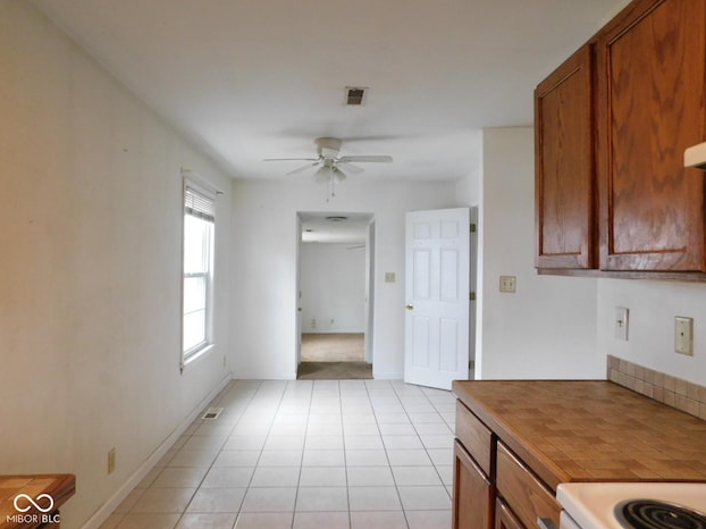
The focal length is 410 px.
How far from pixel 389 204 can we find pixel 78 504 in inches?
158

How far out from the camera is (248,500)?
2.42m

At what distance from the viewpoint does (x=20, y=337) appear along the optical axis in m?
1.59

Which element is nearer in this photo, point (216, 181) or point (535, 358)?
point (535, 358)

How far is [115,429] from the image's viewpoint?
2318mm

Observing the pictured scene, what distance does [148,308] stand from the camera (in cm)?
276

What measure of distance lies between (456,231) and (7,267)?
3.89 meters

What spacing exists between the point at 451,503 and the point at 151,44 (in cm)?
292

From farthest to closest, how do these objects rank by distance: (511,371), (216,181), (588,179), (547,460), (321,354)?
(321,354), (216,181), (511,371), (588,179), (547,460)

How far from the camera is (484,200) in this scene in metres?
3.09

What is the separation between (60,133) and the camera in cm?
182

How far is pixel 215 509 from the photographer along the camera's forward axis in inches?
91.9

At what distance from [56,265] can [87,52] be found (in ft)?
3.46

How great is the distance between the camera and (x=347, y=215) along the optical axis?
5259mm

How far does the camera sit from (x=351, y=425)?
11.8 ft

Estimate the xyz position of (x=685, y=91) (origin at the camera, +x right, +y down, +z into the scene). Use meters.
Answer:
(0.86, -0.45, 1.05)

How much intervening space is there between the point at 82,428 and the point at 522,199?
3.09 m

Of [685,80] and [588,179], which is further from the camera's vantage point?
[588,179]

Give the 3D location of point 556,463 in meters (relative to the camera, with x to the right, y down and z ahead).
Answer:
(0.51, 0.50, 1.03)

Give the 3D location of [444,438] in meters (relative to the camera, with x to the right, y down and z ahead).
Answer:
(0.74, 1.40, 3.30)

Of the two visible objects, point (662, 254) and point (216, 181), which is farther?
point (216, 181)

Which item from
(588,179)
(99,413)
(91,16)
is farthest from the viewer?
(99,413)

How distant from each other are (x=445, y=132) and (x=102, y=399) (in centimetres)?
288
